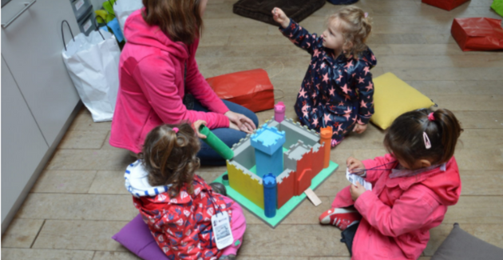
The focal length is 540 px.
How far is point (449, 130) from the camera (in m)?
1.923
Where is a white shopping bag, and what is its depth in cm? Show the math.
Position in the image: (94, 70)
Endpoints: (67, 22), (104, 120)
Apparent size = sqrt((104 - 67)^2 + (120 - 22)^2) = 105 px
True size ≈ 58.6 cm
Depth = focal length * true size / apparent size = 540 * 58.6 / 105 = 301.4 cm
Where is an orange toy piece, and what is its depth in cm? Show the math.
Position in the image: (326, 141)
Endpoints: (326, 127), (326, 167)
Apparent size = 167 - 127 = 40 px
True size ≈ 19.2 cm
Depth = focal length * true size / apparent size = 540 * 19.2 / 40 = 259.2 cm
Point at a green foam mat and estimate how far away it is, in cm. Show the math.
Position in the image: (287, 206)
Endpoints: (242, 206), (338, 166)
Apparent size = sqrt((338 - 242)^2 + (206 - 166)^2) = 104 px
True size ≈ 49.1 cm
Depth = focal length * true size / apparent size = 540 * 49.1 / 104 = 254.9 cm
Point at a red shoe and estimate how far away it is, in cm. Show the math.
Position in the image: (340, 218)
Endpoints: (319, 218), (361, 217)
Apparent size = sqrt((361 - 319)^2 + (218 - 217)^2) = 42 px
True size ≈ 18.7 cm
Depth = focal length * true size / apparent size = 540 * 18.7 / 42 = 240.4 cm
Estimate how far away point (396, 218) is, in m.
2.098
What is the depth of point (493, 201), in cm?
252.4
